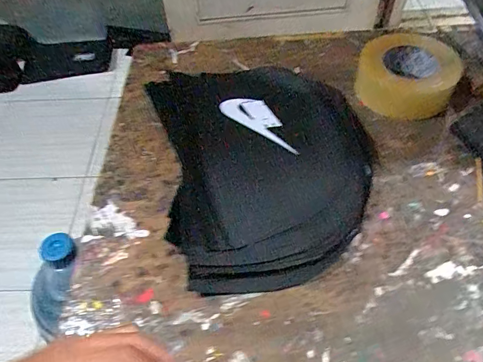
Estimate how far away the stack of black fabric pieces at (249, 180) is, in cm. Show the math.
Edge pixels: (169, 141), (371, 141)
True size ~ 26.7 cm
Size in the image = 371 - 169 = 202 px
Focal length ~ 400 px
Depth = focal length * true size / size in the image = 400 * 26.7 / 202 = 52.9 cm
